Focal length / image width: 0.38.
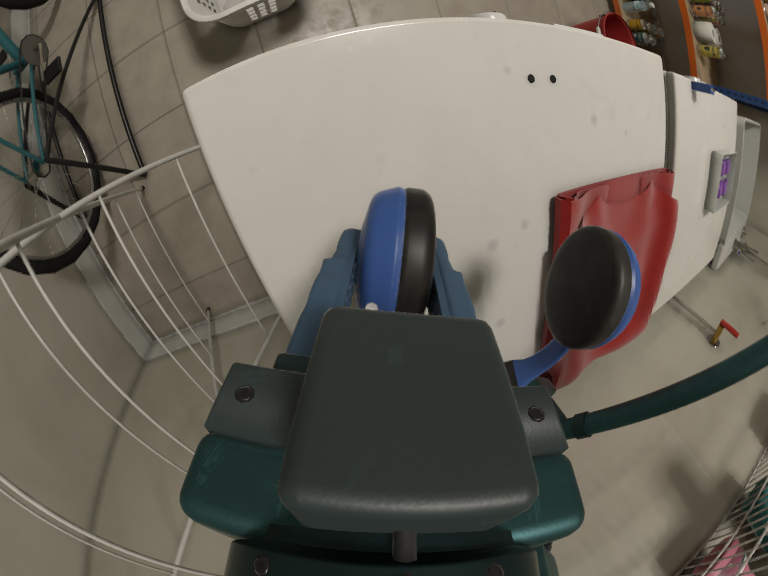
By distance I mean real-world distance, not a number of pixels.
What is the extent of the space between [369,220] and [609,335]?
145mm

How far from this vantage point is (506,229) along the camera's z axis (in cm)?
27.4

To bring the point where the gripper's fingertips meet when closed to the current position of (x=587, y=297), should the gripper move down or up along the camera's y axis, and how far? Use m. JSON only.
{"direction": "down", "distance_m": 0.030}

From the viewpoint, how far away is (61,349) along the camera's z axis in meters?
0.561

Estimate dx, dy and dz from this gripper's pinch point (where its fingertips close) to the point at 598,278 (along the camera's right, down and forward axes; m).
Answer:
(0.113, 0.019, -0.037)

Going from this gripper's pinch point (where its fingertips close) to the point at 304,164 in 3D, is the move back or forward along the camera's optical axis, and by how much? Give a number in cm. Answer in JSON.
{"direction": "forward", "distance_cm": 3.4}

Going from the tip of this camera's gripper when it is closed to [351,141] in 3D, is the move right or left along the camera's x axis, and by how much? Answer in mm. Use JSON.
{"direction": "left", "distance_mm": 29}

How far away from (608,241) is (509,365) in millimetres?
146

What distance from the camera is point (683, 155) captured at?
28.1 cm

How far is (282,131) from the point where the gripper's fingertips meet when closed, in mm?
122

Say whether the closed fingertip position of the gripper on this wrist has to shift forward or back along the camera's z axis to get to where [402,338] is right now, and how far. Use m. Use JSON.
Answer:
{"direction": "back", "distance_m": 0.121}

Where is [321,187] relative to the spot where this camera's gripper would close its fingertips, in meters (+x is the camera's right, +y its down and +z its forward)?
(-0.053, -0.054, 0.047)

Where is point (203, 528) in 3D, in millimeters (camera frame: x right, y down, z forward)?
(-429, 571, 425)

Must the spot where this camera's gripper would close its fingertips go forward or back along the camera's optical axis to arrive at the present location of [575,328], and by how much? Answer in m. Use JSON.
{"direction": "back", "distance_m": 0.020}

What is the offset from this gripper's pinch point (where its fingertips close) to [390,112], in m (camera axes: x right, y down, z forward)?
(0.000, -0.110, 0.028)

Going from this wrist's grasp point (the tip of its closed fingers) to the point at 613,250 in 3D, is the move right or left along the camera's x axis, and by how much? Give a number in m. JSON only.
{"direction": "right", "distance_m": 0.118}

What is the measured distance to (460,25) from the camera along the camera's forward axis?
6.38 inches

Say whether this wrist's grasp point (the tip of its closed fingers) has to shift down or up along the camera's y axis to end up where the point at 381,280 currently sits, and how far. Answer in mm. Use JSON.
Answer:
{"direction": "down", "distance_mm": 22}

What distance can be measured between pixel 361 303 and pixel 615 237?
0.143 meters

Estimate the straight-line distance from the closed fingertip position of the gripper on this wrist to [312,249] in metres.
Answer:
0.097
